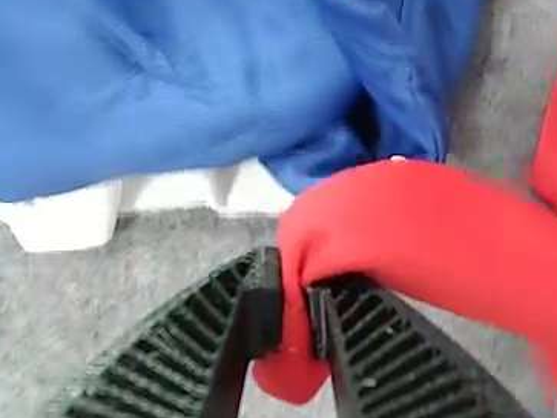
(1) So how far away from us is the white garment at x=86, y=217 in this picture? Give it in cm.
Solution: 22.8 cm
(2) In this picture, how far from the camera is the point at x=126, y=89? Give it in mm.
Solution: 188 mm
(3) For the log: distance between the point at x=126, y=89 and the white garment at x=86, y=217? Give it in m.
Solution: 0.057 m
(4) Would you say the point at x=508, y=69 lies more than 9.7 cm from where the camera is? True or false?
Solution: True
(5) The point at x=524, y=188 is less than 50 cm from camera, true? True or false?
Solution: True
